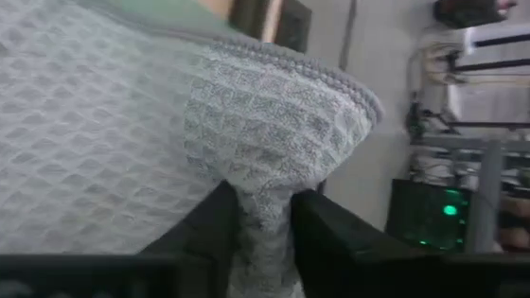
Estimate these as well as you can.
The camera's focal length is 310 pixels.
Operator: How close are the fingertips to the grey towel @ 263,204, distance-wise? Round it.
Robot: 2 centimeters
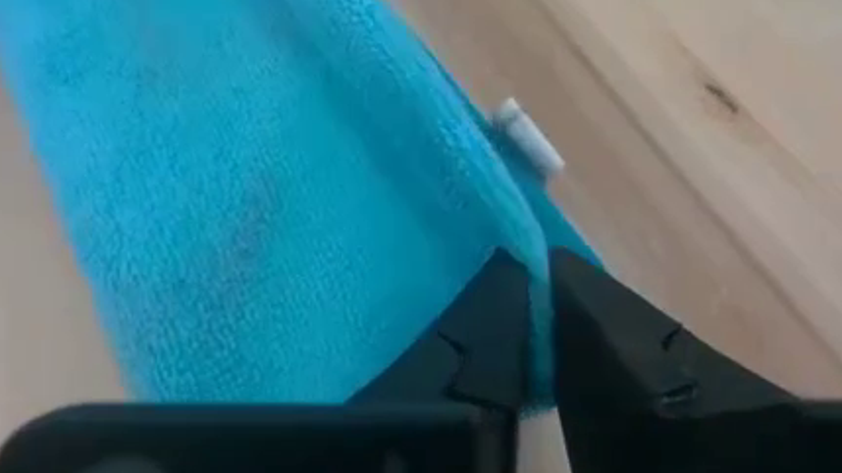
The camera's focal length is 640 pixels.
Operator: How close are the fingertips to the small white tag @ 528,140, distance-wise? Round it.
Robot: 6 centimeters
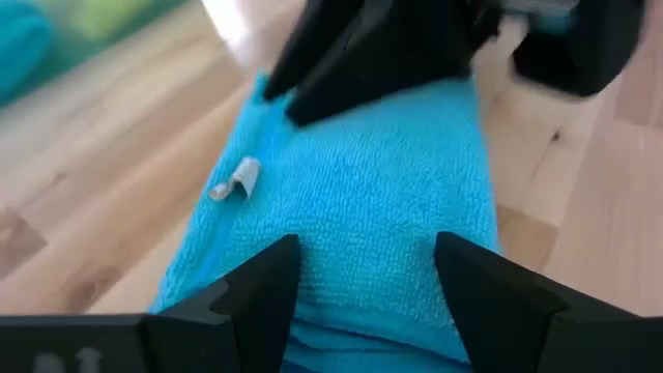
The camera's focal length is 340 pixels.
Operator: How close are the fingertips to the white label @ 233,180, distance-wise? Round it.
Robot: 6 centimeters
